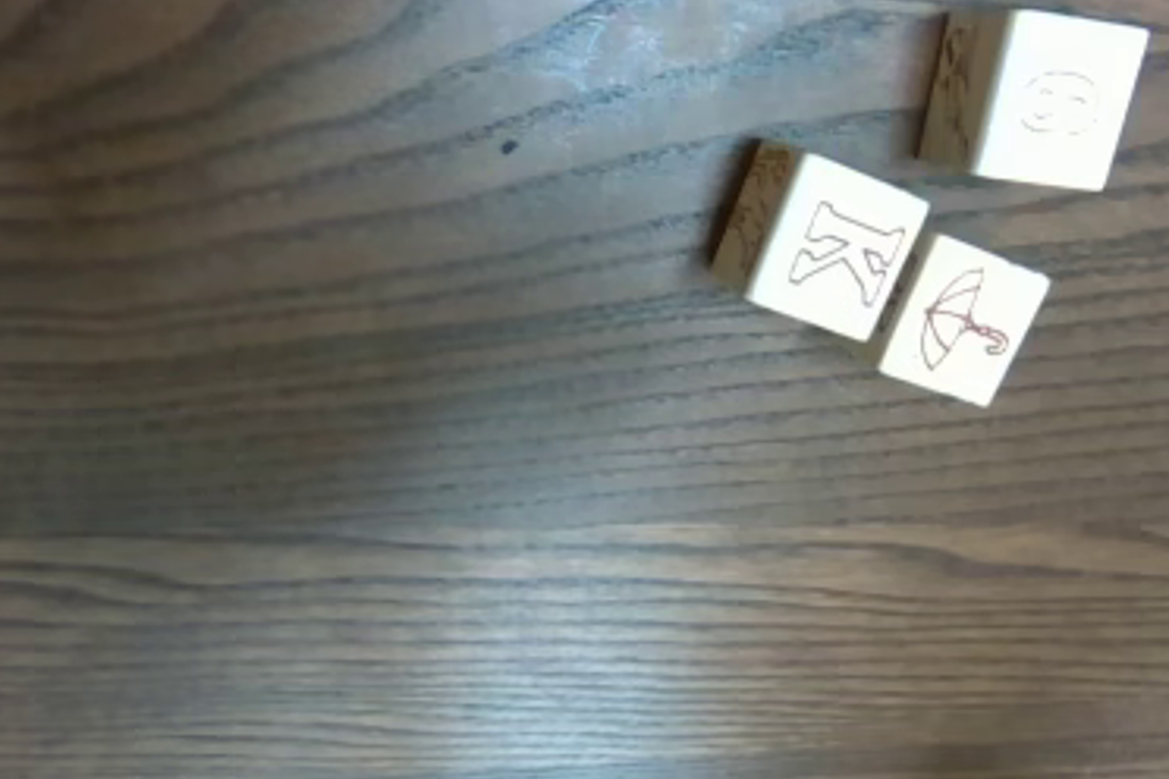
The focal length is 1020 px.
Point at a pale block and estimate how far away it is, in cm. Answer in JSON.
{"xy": [821, 224], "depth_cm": 19.8}
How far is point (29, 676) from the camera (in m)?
0.24
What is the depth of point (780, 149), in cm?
20.4
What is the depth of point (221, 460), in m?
0.23
